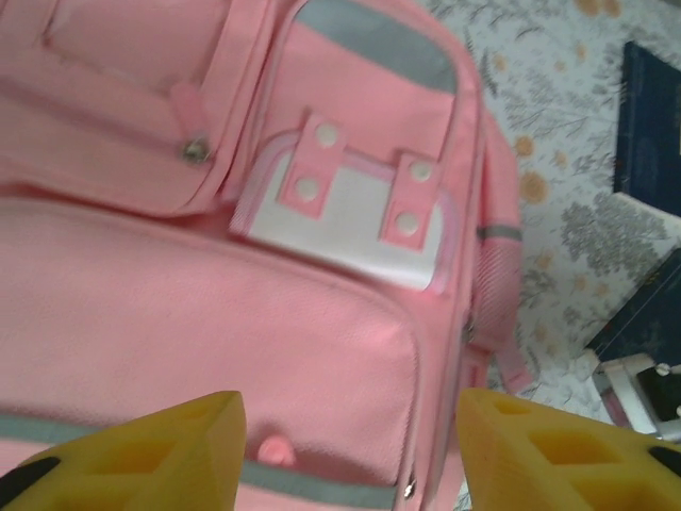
**How far is the bag at x=259, y=201 from the end of the gripper fingers?**
5.8 inches

**Determine whether the dull grey strip at x=367, y=32 is positioned to the right of the gripper in the frame. Yes or no?**
yes

**How far forward along the tool axis does the dull grey strip at x=367, y=32 sit relative to the gripper's fingertips?**
8.5 inches

**What is the vertical displacement of the dull grey strip at x=367, y=32 from the gripper axis in the gripper frame?**
up: 3.3 inches

